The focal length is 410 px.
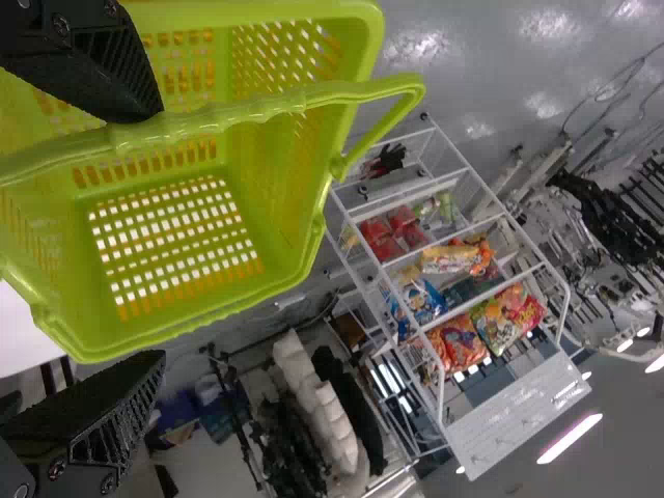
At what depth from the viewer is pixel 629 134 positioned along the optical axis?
435.4 centimetres

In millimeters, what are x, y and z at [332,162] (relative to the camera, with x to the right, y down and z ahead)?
(1, -67, 333)

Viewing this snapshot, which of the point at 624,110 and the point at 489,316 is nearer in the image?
the point at 489,316

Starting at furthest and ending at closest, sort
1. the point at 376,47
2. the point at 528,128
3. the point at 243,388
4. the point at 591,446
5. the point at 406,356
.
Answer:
the point at 591,446 → the point at 243,388 → the point at 528,128 → the point at 406,356 → the point at 376,47

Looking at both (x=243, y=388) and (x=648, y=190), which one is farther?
(x=648, y=190)

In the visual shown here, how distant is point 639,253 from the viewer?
11.445 feet

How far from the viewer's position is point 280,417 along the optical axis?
9.755 feet

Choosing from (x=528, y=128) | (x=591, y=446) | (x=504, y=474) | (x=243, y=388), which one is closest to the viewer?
(x=528, y=128)

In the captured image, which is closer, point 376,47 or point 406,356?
point 376,47

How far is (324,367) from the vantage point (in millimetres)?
3405

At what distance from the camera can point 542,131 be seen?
10.102ft

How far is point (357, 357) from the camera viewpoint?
4.03m

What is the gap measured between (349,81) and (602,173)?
239.42 inches

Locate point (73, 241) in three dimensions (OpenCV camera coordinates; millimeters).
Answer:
(-272, -4, 426)

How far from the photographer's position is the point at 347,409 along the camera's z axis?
127.76 inches

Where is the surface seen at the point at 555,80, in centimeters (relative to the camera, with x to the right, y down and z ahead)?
(138.9, -102.1, 250.0)

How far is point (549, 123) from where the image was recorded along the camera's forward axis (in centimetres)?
303.4

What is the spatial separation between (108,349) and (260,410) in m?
2.79

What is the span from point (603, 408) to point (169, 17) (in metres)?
7.50

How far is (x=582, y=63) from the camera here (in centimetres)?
249.5

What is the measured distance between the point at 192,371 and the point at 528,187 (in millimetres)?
3400

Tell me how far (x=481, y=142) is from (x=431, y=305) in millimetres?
1503

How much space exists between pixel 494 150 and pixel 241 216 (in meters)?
2.81
